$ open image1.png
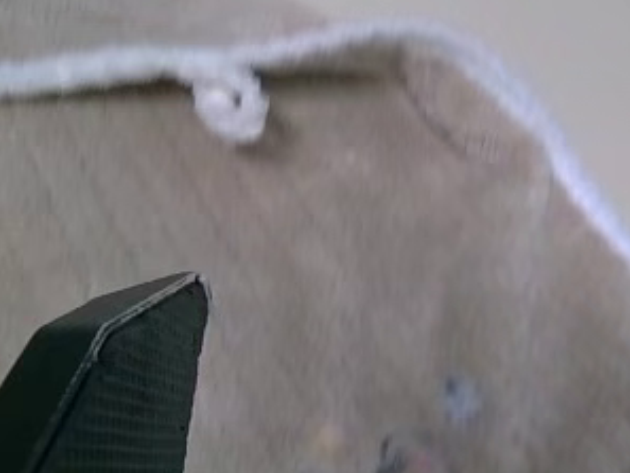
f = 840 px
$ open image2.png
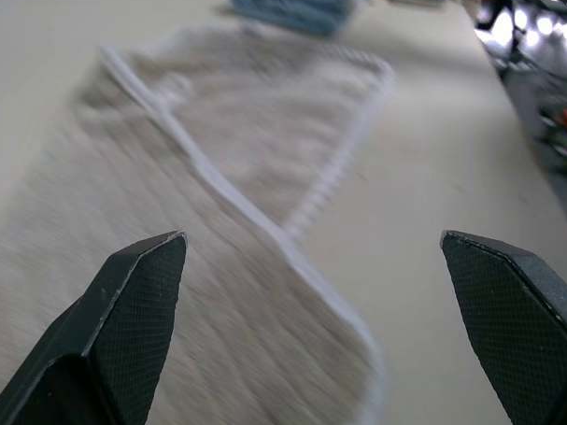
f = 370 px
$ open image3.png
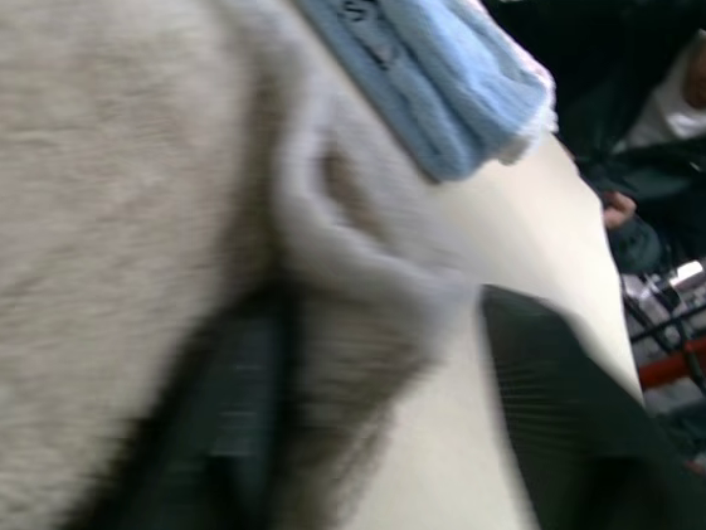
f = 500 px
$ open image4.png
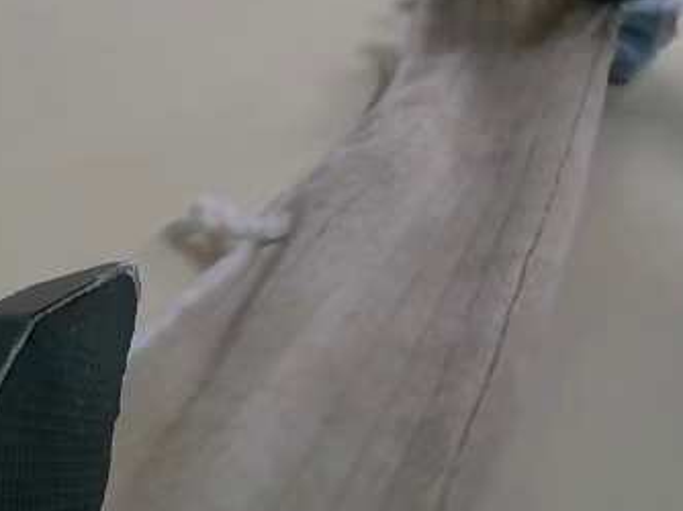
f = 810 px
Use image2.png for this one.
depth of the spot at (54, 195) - 180 millimeters.
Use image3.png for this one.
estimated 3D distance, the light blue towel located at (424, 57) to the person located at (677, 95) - 879 millimeters.
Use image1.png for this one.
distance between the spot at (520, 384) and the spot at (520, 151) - 88 millimeters.
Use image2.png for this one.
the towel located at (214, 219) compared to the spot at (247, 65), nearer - The towel located at (214, 219).
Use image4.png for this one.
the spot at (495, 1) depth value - 379 millimeters.
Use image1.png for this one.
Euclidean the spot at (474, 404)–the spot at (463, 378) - 7 millimeters.
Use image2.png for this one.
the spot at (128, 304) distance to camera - 67 millimeters.
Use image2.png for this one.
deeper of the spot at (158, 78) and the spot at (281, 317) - The spot at (158, 78).
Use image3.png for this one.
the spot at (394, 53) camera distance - 253 millimeters.
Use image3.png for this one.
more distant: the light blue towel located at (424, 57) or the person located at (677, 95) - The person.
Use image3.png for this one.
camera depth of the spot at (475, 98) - 251 millimeters.
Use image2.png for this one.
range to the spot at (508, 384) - 72 millimeters.
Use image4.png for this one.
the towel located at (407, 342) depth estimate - 230 millimeters.
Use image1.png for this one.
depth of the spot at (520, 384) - 207 millimeters.
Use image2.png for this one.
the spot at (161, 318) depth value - 82 millimeters.
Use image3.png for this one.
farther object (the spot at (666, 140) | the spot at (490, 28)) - The spot at (666, 140).
